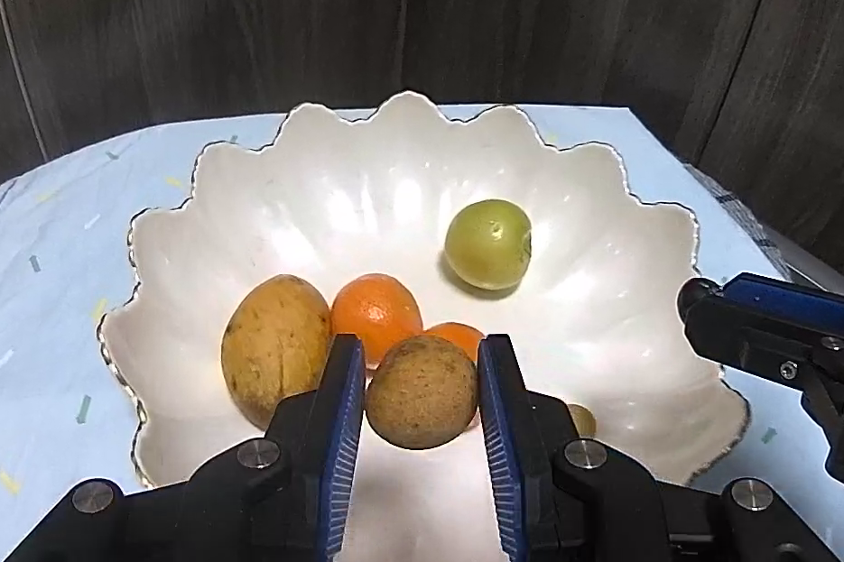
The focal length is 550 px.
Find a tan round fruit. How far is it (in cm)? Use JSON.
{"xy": [424, 387], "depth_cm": 11.2}
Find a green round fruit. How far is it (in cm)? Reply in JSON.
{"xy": [489, 236], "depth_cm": 28.1}
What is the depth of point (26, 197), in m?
0.325
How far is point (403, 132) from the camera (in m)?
0.330
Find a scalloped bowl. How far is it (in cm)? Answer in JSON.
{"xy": [338, 200], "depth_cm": 32.1}
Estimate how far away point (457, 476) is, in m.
0.224
